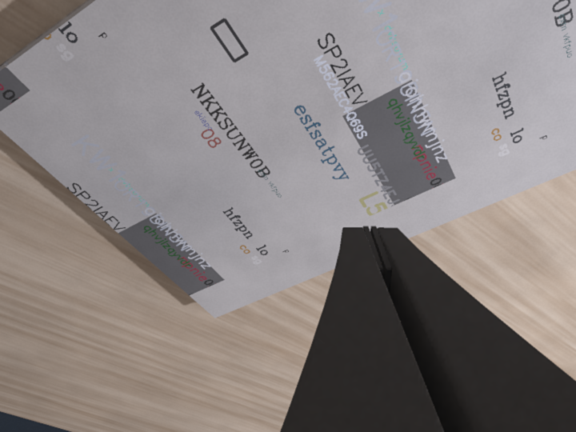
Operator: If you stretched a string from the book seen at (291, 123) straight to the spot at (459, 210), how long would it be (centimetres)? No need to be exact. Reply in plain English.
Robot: Straight-line distance, the book seen at (291, 123) to the spot at (459, 210): 9 cm.
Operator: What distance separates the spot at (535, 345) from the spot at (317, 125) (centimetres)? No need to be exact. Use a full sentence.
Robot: A string stretched from the spot at (535, 345) to the spot at (317, 125) would measure 23 cm.
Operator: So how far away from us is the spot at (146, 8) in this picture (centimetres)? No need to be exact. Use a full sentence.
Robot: From the lens, the spot at (146, 8) is about 16 cm away.
